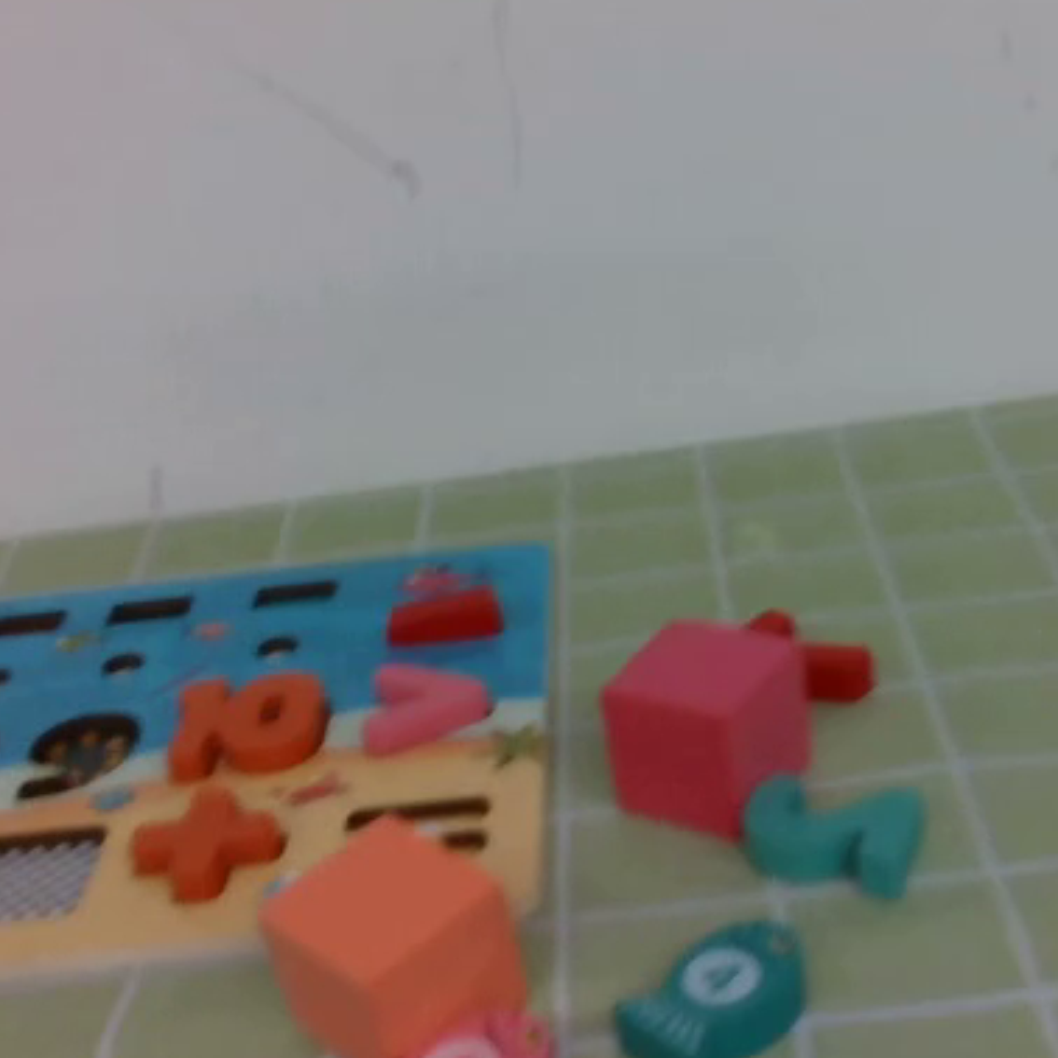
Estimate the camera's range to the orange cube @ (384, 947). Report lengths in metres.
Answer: Maybe 0.328 m.
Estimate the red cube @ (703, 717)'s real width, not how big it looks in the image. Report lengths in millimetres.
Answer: Just about 51 mm.
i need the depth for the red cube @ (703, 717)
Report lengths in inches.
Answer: It's roughly 15.3 in from the lens.
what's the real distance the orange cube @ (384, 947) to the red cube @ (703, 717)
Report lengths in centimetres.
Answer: Looks like 9.7 cm.
